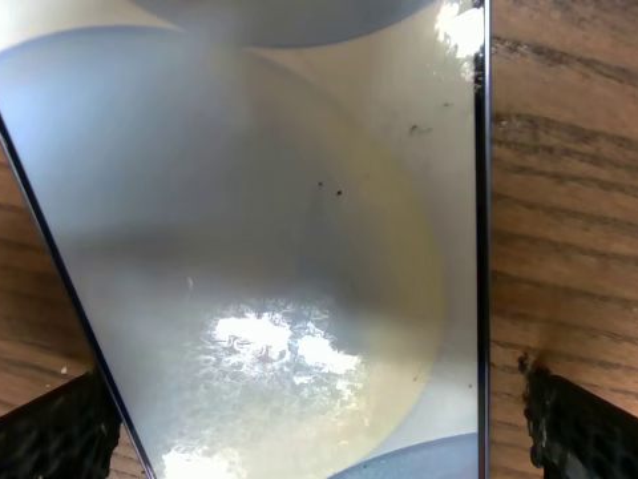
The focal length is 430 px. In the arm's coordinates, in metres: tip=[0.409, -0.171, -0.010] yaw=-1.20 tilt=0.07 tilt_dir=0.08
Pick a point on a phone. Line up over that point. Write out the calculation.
Phone: at (245, 137)
Where the gripper would land: (323, 393)
Offset right in the image ~ -0.013 m
Offset up in the image ~ 0.055 m
Image right, in the arm's axes = (cos(yaw), sin(yaw)) = (cos(-1.20), sin(-1.20)) = (0.362, -0.932)
Image up, in the arm's axes = (-sin(yaw), cos(yaw)) = (0.932, 0.362)
Move = offset right * image right + offset up * image up = -0.013 * (0.362, -0.932) + 0.055 * (0.932, 0.362) = (0.047, 0.032) m
Goal = tip + move = (0.409, -0.171) + (0.047, 0.032) = (0.456, -0.139) m
Length of the move = sqrt(0.047**2 + 0.032**2) = 0.057 m
Lined up to begin with (within 0.02 m)? 0.057 >= 0.02, so no
